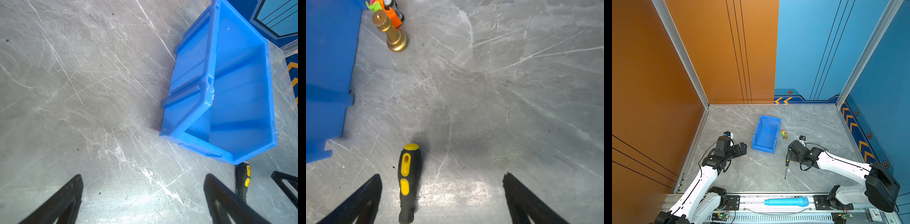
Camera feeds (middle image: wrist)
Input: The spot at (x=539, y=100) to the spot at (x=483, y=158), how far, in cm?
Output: 9.3 cm
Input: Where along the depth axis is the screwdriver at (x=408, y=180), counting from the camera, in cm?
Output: 13.5 cm
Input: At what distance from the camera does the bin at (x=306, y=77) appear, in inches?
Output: 4.3 in
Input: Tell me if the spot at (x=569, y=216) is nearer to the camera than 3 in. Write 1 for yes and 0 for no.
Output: 0
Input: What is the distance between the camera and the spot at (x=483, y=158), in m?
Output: 0.157 m
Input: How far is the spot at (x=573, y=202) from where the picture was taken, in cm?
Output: 15.2 cm
